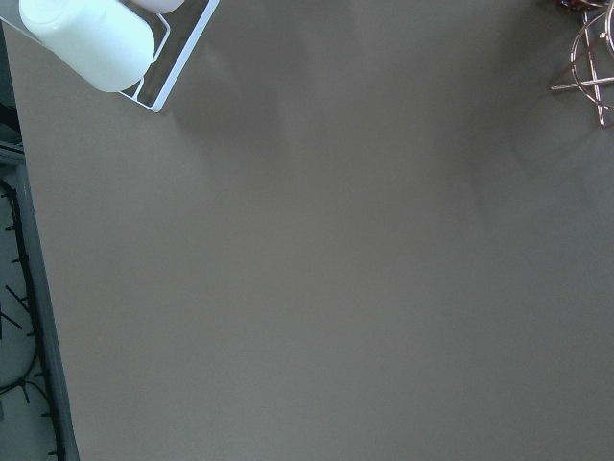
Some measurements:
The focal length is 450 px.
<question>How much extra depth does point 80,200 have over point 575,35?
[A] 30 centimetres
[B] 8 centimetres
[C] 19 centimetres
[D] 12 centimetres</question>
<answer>[B]</answer>
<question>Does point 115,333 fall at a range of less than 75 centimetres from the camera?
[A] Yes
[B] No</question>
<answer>[A]</answer>
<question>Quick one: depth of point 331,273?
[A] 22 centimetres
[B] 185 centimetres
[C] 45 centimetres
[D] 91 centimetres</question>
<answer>[C]</answer>
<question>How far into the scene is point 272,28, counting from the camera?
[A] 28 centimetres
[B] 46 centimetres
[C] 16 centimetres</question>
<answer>[B]</answer>
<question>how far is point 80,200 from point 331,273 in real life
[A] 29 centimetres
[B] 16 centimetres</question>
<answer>[A]</answer>
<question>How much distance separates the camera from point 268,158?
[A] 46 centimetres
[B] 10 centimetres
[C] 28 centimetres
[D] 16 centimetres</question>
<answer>[A]</answer>
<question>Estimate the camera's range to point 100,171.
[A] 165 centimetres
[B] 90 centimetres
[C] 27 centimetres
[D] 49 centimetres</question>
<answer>[D]</answer>
